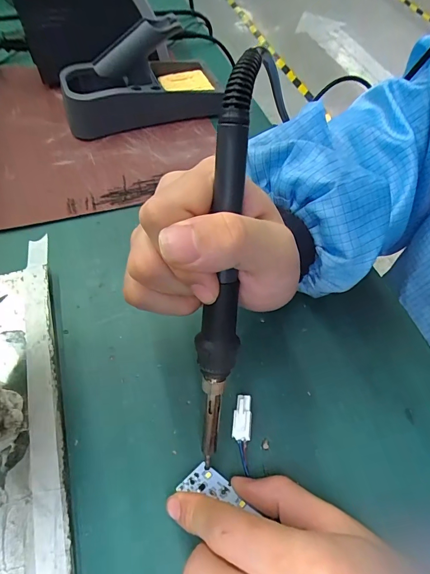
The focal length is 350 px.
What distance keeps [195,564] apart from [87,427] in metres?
0.104

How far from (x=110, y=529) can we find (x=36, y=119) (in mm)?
420

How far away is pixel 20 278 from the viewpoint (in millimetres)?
272

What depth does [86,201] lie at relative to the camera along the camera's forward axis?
0.325 m

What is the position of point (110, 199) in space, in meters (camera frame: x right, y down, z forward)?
(-0.097, -0.081, 0.329)

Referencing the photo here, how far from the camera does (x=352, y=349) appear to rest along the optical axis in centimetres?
25.4

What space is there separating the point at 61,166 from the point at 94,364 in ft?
0.714

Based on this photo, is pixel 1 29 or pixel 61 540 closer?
pixel 61 540

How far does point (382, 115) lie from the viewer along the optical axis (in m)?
0.310

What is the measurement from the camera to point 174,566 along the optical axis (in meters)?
0.186

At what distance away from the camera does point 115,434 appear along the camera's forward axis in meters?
0.220

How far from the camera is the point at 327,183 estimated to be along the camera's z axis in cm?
20.0

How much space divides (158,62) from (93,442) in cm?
40.0

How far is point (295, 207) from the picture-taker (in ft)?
0.734

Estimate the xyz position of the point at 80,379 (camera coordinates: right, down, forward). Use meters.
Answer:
(-0.092, 0.063, 0.241)

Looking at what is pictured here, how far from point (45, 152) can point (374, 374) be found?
0.370 meters

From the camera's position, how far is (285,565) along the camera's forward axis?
0.135 meters

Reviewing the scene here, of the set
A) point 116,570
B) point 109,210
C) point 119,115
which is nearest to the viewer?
point 116,570

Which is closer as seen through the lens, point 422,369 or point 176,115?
point 422,369

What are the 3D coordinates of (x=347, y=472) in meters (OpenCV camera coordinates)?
(0.079, 0.110, 0.211)

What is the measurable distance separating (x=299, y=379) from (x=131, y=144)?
29.4cm

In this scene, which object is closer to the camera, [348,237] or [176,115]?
[348,237]

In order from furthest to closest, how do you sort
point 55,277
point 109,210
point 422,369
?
point 109,210 → point 55,277 → point 422,369
